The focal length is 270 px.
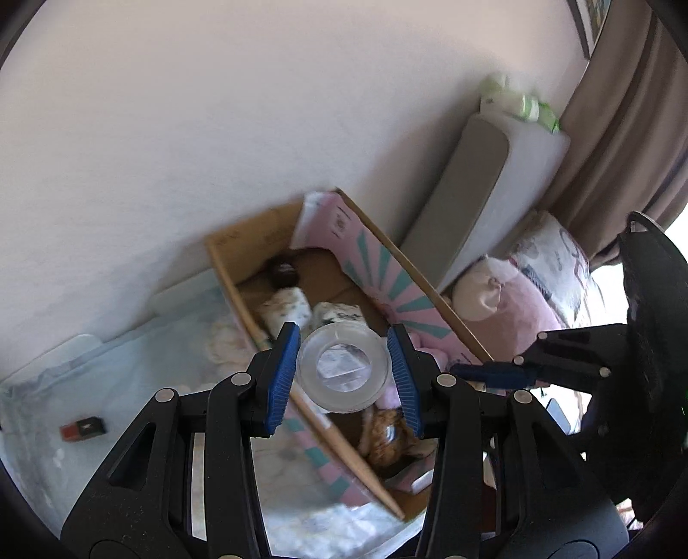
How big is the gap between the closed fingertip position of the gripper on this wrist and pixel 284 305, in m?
0.164

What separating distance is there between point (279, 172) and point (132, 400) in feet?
1.057

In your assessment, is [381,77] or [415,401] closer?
[415,401]

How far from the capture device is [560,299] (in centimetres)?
65.8

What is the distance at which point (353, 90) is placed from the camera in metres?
0.233

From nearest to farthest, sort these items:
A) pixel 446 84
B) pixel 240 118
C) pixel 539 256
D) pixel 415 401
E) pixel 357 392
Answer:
pixel 415 401 → pixel 357 392 → pixel 240 118 → pixel 446 84 → pixel 539 256

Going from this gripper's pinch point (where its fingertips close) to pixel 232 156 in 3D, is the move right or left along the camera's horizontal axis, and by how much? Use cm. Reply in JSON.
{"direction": "left", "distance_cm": 10.2}

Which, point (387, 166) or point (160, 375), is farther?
point (387, 166)

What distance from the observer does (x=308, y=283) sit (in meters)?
0.359

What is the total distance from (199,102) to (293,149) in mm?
112

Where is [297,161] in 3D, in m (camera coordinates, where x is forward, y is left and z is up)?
(0.264, 0.049, 0.115)

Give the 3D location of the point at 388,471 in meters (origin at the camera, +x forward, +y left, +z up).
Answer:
(0.227, -0.049, -0.222)

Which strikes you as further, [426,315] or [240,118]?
[426,315]

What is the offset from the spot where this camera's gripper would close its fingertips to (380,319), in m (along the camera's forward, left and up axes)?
(0.218, -0.048, -0.031)

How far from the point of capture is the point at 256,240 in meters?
0.303

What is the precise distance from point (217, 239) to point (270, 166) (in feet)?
0.313

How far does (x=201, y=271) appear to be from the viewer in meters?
0.287

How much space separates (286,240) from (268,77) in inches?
8.11

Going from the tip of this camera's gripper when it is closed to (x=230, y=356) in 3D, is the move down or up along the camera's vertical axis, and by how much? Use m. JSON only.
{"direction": "down", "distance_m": 0.070}

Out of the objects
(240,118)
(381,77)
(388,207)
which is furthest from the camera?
(388,207)

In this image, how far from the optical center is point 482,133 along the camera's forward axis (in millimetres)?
327

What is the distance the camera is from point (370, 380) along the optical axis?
0.421ft

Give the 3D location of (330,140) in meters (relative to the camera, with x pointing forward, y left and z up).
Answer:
(0.270, 0.015, 0.142)

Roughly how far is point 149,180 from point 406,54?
296 mm

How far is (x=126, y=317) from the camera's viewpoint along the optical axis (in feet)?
0.800

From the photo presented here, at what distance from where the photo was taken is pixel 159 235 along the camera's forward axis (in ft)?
0.704

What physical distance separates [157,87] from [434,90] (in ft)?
1.106
